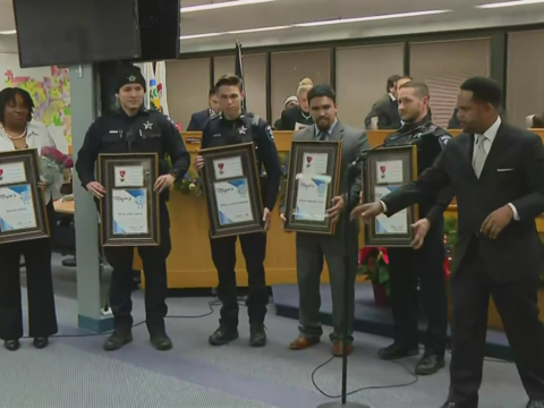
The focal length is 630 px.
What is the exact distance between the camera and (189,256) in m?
5.23

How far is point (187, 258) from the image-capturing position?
523 cm

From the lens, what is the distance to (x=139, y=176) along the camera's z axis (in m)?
3.83

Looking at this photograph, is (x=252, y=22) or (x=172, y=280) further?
(x=252, y=22)

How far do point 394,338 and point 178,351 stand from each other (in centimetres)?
132

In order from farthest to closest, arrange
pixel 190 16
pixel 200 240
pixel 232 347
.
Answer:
pixel 190 16 > pixel 200 240 > pixel 232 347

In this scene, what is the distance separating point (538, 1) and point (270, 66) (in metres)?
5.24

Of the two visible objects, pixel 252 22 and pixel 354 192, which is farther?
pixel 252 22

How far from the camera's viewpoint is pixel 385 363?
365cm

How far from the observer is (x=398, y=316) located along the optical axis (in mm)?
3702

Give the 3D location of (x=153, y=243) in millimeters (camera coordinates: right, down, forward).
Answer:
(-707, 234, 3803)

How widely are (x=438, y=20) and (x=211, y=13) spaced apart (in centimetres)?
359

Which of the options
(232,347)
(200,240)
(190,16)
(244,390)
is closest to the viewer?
(244,390)

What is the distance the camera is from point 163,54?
13.9 ft

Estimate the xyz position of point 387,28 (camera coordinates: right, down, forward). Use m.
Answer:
(1.94, -2.95, 10.59)

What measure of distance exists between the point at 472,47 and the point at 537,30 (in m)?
1.06

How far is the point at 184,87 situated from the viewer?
13.5 meters

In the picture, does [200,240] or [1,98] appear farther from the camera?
[200,240]

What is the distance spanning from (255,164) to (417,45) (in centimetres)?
765

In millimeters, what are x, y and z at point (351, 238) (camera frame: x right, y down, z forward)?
(444, 192, 3506)

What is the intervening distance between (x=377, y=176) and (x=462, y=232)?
83 cm

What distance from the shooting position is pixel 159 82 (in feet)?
21.8

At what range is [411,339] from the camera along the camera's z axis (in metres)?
3.69
